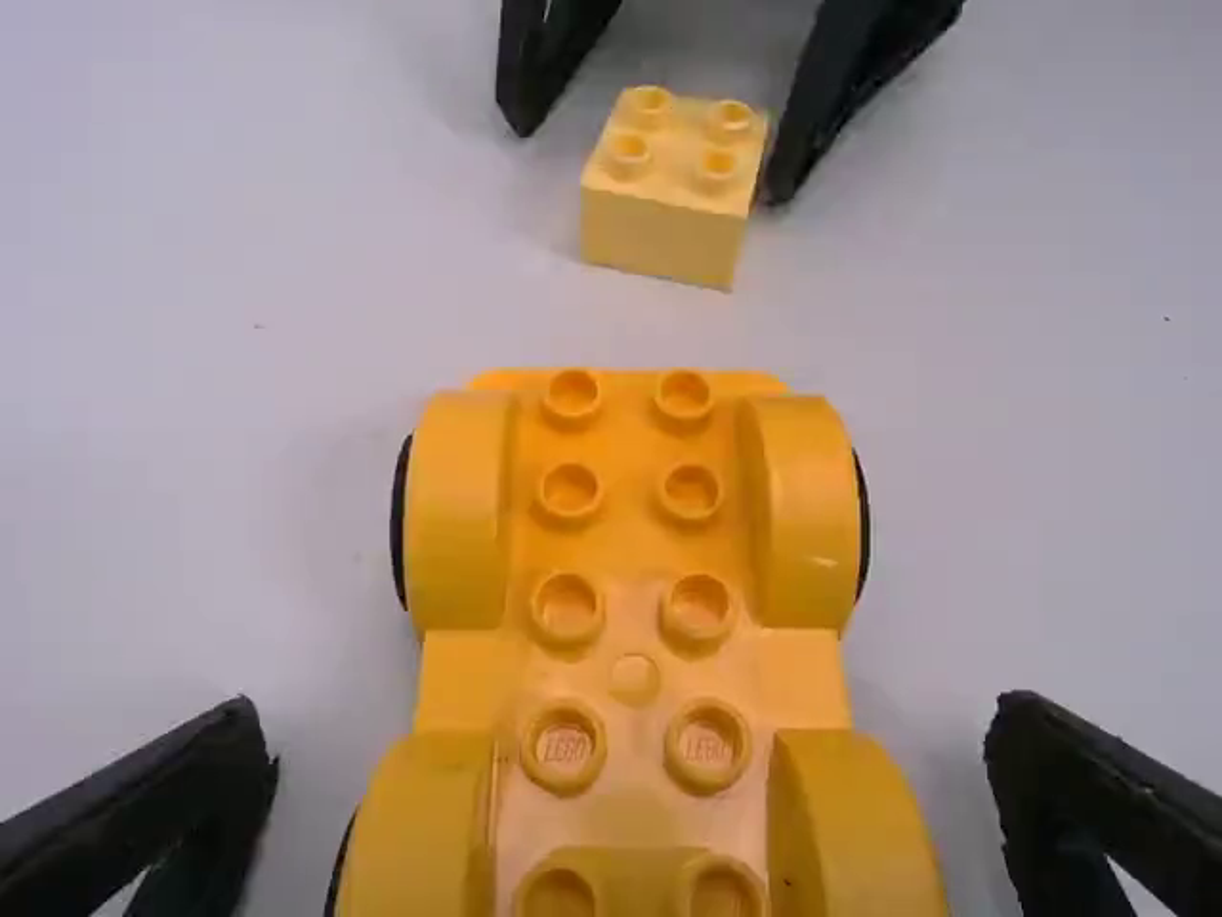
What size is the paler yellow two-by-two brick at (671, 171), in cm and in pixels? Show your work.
Real size ≈ 3.8 cm
Edge pixels: (648, 275), (688, 97)
Size in pixels = √((688 - 648)² + (275 - 97)²) = 182 px
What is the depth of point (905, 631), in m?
0.116
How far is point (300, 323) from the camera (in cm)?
14.5
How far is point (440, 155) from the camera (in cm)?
17.4
